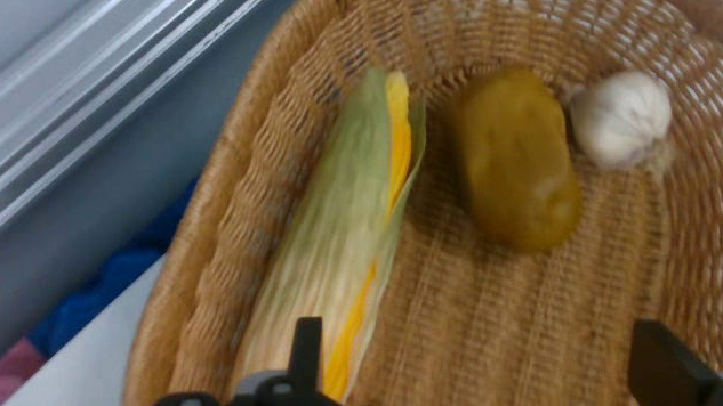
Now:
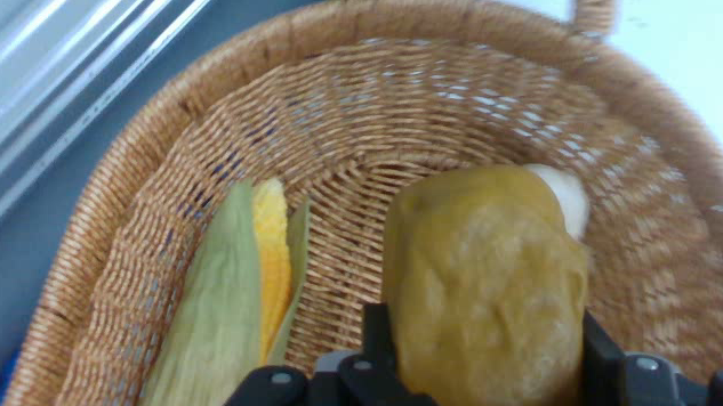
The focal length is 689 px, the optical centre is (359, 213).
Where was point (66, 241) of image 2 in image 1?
[244, 89]
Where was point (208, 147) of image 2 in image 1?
[345, 40]
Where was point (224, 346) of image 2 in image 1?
[360, 190]
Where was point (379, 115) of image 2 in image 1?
[487, 31]
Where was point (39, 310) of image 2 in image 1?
[220, 140]
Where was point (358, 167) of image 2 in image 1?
[465, 75]
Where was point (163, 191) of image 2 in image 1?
[308, 71]
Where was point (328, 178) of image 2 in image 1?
[439, 82]
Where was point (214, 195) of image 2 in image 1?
[342, 87]
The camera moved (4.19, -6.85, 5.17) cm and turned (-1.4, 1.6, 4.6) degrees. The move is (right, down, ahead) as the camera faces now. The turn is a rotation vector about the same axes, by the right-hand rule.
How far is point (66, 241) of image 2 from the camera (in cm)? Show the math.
Same point in image 1: (244, 89)
Lens distortion: small
Without the rotation = (244, 89) rotated by (1.4, -1.6, -4.6) degrees = (213, 81)
Shift in y = 81 - 241 = -160 px
Pixels from centre = 81 - 213 = -132 px
Depth = (focal length × move down - pixels from centre × move ahead) / shift = (689 × (-6.85) - (-132) × 5.17) / (-160) = (-4719.65 - (-682.44)) / (-160) = -4037.21 / (-160) = 25.2 cm
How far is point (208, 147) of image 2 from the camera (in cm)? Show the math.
Same point in image 1: (345, 40)
Lens distortion: small
Without the rotation = (345, 40) rotated by (1.4, -1.6, -4.6) degrees = (311, 24)
Shift in y = 24 - 147 = -123 px
Pixels from centre = 24 - 213 = -189 px
Depth = (focal length × move down - pixels from centre × move ahead) / shift = (689 × (-6.85) - (-189) × 5.17) / (-123) = (-4719.65 - (-977.13)) / (-123) = -3742.52 / (-123) = 30.4 cm
